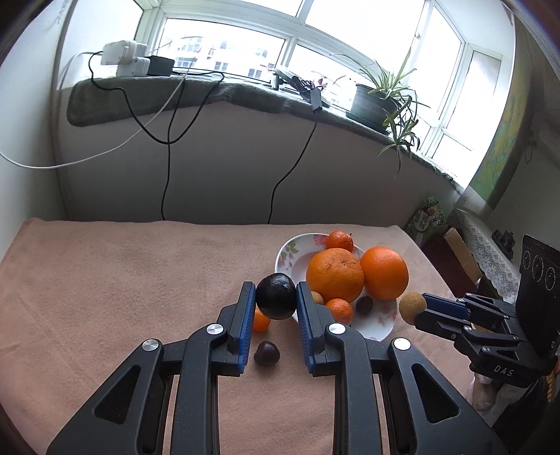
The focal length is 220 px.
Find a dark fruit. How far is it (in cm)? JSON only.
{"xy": [275, 296], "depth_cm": 11.1}
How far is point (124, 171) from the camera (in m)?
0.323
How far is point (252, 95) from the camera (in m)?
0.326
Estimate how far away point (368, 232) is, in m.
0.436
